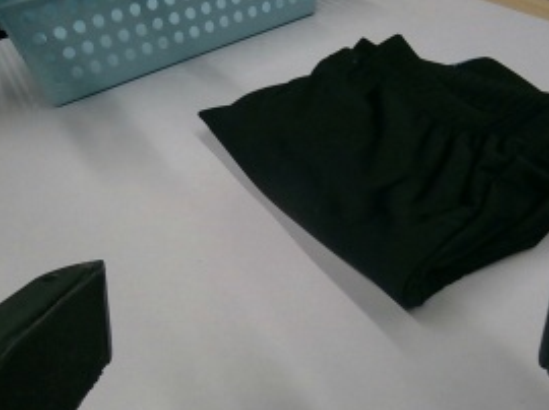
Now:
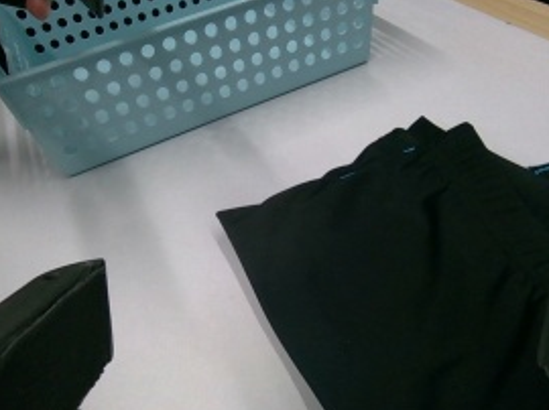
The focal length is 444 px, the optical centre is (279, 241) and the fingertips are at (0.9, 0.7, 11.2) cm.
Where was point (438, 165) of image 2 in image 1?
[377, 66]
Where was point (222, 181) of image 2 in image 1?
[200, 99]
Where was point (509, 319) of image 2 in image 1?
[435, 153]
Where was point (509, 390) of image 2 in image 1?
[435, 187]
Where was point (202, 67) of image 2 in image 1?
[174, 7]
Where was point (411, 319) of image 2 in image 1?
[363, 163]
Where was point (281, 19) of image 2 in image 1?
out of view
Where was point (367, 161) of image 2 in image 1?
[320, 70]
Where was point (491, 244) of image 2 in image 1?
[420, 112]
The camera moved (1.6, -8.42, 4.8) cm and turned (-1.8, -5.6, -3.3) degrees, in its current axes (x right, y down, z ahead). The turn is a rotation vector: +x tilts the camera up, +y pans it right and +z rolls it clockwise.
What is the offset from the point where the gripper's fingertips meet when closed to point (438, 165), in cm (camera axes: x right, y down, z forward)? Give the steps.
Match in image 1: (377, 66)
Lens distortion: small
Corrected for the turn = (377, 66) rotated by (1.8, 5.6, 3.3) degrees = (436, 52)
Disparity in y = 52 - 165 = -113 px
Pixels from centre = 52 - 241 = -189 px
Depth = (focal length * move down - pixels from centre * move ahead) / disparity = (444 * (-8.42) - (-189) * 4.8) / (-113) = (-3738.48 - (-907.2)) / (-113) = -2831.28 / (-113) = 25.1 cm
Right of the camera = (x - centre x) * depth / focal length = (438 - 279) * 25.1 / 444 = 9.0 cm
Down from the camera = (y - centre y) * depth / focal length = (165 - 241) * 25.1 / 444 = -4.3 cm
Offset = (right, down, depth) - fingertips = (9.0, -4.3, 25.1) - (0.9, 0.7, 11.2) = (8.1, -5.0, 13.9) cm
Between the fingers? no
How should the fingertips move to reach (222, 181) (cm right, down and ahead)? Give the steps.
Match in image 1: (200, 99)
Lens distortion: small
Corrected for the turn = (200, 99) rotated by (1.8, 5.6, 3.3) degrees = (252, 82)
Disparity in y = 82 - 181 = -99 px
Pixels from centre = 82 - 241 = -159 px
Depth = (focal length * move down - pixels from centre * move ahead) / disparity = (444 * (-8.42) - (-159) * 4.8) / (-99) = (-3738.48 - (-763.2)) / (-99) = -2975.28 / (-99) = 30.1 cm
Right of the camera = (x - centre x) * depth / focal length = (222 - 279) * 30.1 / 444 = -3.9 cm
Down from the camera = (y - centre y) * depth / focal length = (181 - 241) * 30.1 / 444 = -4.1 cm
Offset = (right, down, depth) - fingertips = (-3.9, -4.1, 30.1) - (0.9, 0.7, 11.2) = (-4.8, -4.8, 18.9) cm
Between the fingers? no
